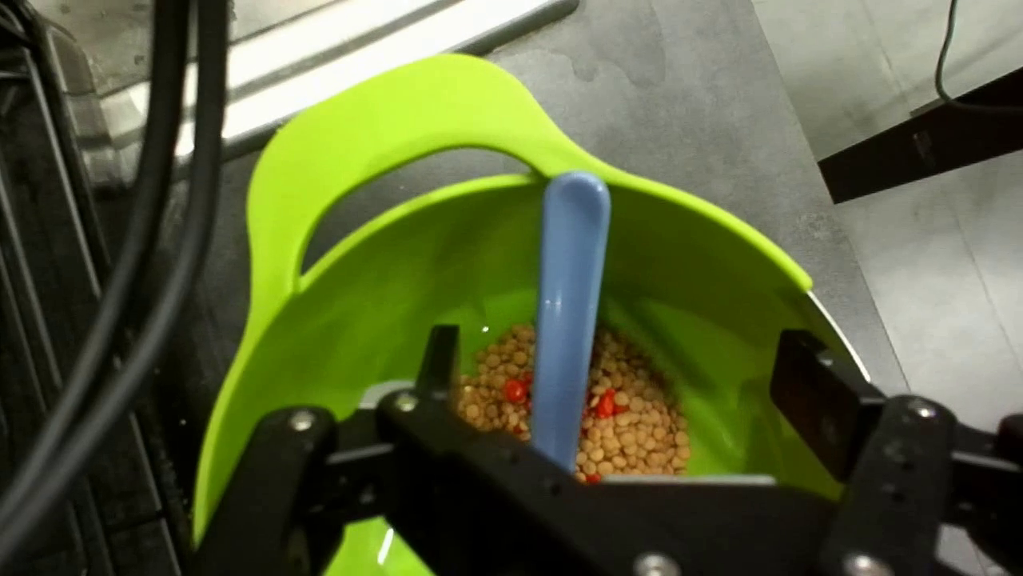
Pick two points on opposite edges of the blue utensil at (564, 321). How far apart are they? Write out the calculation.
True span: about 1.7 cm
Edge pixels: (536, 319), (595, 324)
Span in pixels = sqrt((595 - 536)^2 + (324 - 319)^2) = 59 px
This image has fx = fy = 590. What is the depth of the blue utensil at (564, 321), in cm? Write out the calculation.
Depth = focal length * true span / span in pixels = 590 * 1.7 / 59 = 17.0 cm
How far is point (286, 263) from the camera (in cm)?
15.8
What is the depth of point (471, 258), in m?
0.200
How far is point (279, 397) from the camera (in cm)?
18.0
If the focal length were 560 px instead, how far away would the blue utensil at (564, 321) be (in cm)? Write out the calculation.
Depth = focal length * true span / span in pixels = 560 * 1.7 / 59 = 16.1 cm
